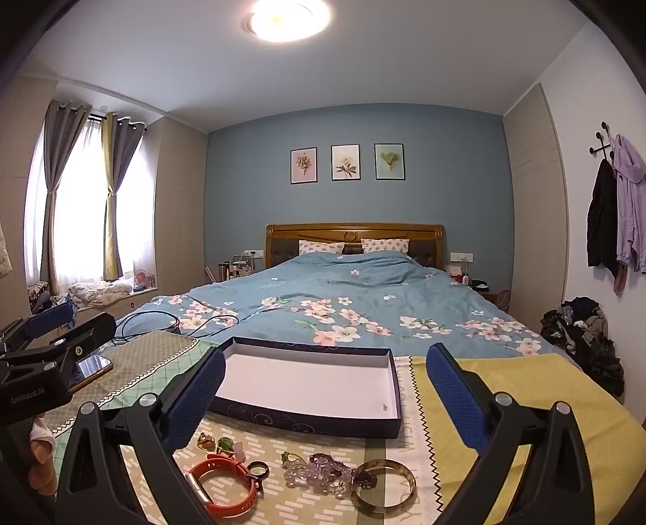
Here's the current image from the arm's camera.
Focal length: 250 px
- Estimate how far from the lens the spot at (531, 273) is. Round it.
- Approximately 170 centimeters.
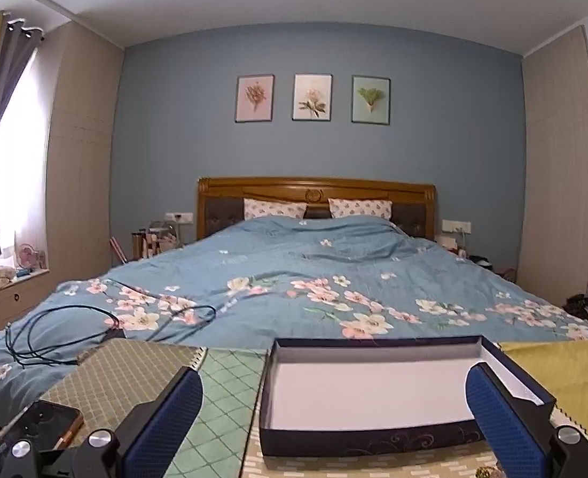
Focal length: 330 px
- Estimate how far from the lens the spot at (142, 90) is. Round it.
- Approximately 252 centimeters.
